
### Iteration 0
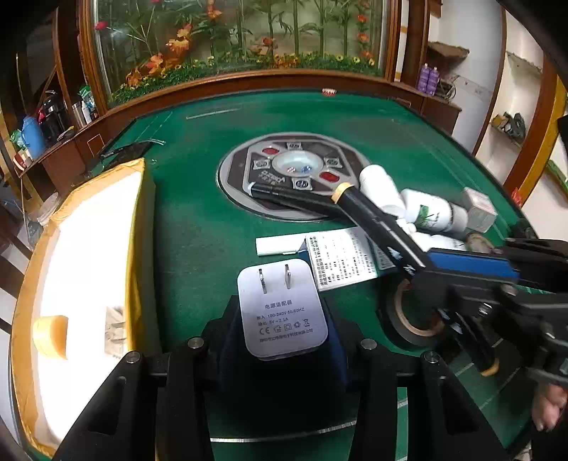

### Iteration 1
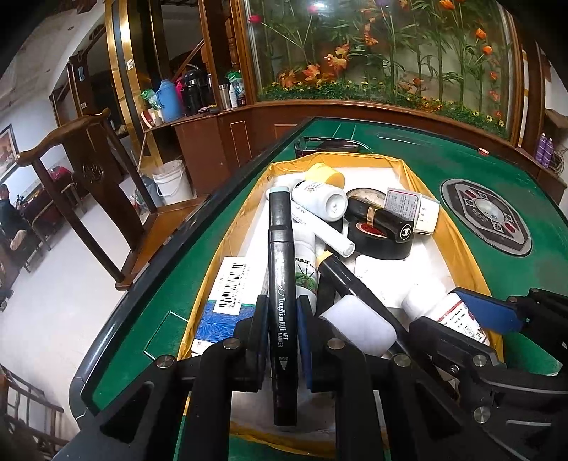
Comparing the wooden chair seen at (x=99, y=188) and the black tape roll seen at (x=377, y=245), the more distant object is the wooden chair.
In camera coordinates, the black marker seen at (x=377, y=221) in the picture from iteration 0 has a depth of 0.100 m.
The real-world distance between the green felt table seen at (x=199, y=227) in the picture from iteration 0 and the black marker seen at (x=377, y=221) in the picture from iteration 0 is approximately 0.152 m.
